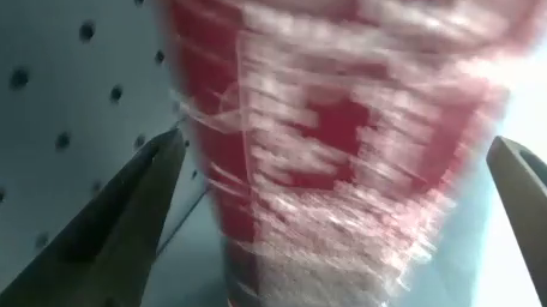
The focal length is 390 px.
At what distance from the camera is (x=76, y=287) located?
0.249ft

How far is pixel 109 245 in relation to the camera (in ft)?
0.28

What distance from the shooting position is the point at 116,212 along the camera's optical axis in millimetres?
94

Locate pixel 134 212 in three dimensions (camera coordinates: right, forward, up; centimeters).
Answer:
(-3.3, 9.6, -1.4)

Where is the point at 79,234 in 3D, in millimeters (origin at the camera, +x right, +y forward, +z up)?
(-42, 87, -18)

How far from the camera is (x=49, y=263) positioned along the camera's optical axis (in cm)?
8.0

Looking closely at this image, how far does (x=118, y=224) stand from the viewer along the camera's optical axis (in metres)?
0.09

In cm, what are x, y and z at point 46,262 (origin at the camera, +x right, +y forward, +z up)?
(-4.5, 8.0, -2.2)

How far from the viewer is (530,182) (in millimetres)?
97

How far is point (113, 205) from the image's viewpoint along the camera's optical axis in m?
0.10

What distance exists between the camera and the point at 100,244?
8.8 cm

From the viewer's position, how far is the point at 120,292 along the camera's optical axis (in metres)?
0.09
